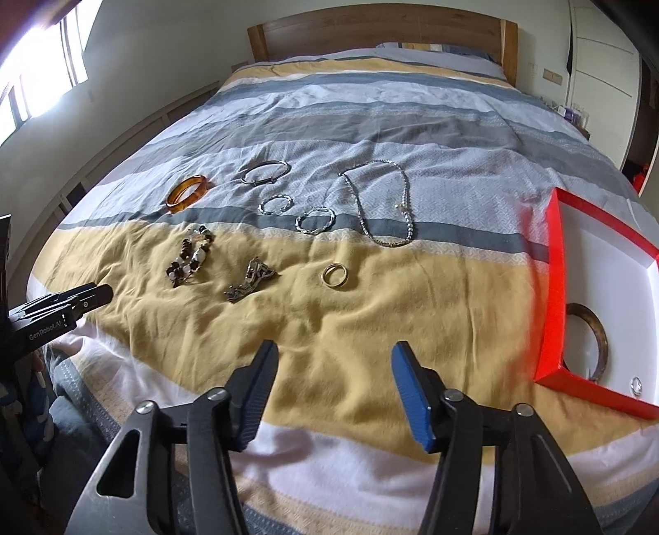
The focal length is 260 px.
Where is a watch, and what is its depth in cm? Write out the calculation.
Location: (251, 281)
Endpoints: (225, 296), (267, 265)
Size in pixels = √((267 - 225)² + (296 - 265)²) = 52 px
Actual size ≈ 4.6 cm
Distance = focal length × actual size / size in pixels = 260 × 4.6 / 52 = 23.0 cm
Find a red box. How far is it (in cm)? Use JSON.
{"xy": [552, 287], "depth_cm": 15.6}
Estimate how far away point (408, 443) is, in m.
0.122
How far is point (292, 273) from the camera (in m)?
0.210
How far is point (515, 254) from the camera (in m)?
0.185
